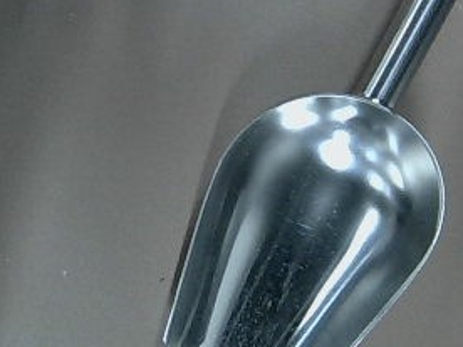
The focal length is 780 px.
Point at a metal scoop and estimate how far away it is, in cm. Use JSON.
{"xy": [307, 258], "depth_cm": 34.0}
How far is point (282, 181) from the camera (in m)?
0.33
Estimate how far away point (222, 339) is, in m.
0.35
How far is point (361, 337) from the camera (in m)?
0.34
